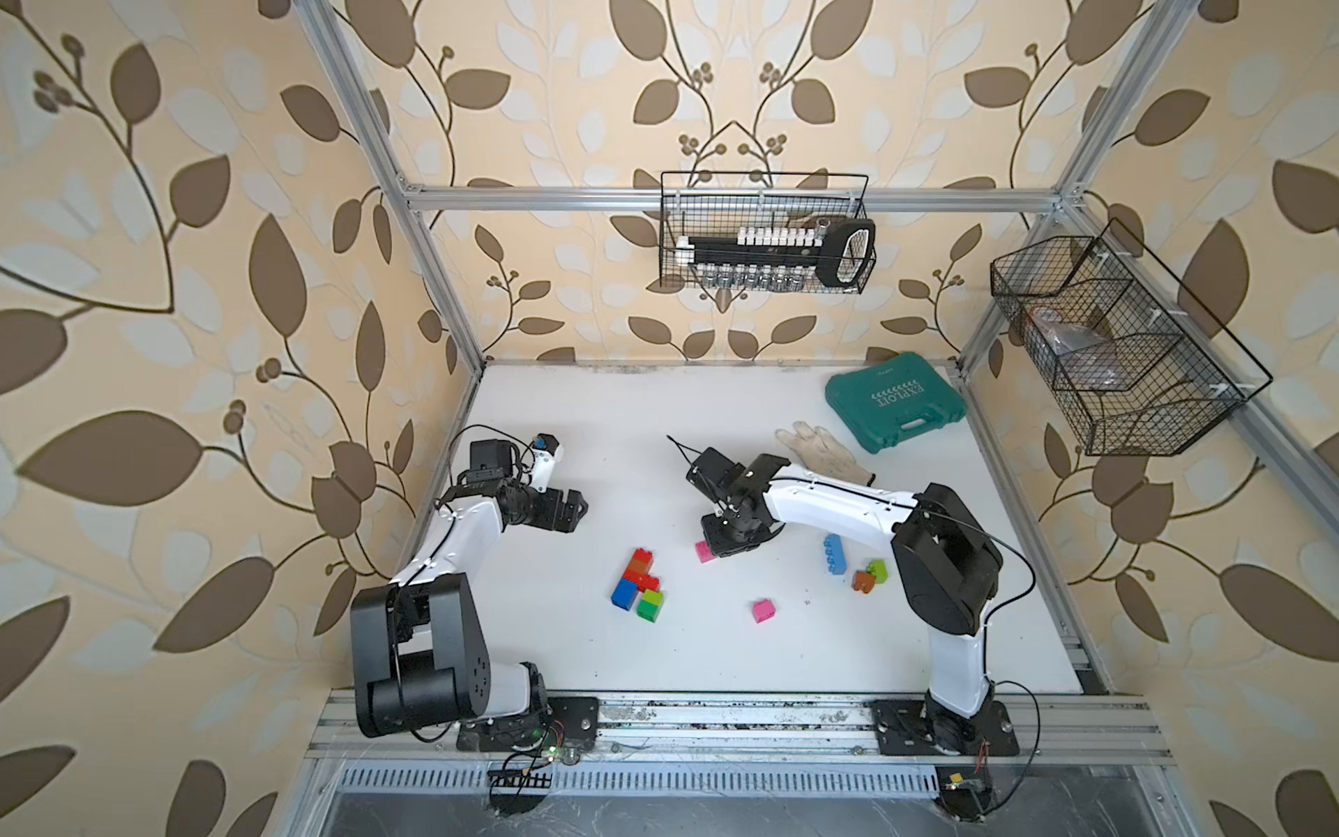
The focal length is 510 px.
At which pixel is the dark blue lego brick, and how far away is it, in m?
(625, 594), 0.879 m
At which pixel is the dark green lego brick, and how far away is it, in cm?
(647, 610), 84.5 cm
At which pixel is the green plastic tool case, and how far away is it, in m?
(883, 400), 1.090 m
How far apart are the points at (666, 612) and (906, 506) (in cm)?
49.2
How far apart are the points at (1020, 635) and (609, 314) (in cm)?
98.3
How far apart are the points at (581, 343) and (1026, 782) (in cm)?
111.6
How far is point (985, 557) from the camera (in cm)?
52.4
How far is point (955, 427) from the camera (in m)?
1.097
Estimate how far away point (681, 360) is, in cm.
125.7
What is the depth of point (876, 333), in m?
1.190
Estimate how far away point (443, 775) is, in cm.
72.2
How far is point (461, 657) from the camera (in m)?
0.453
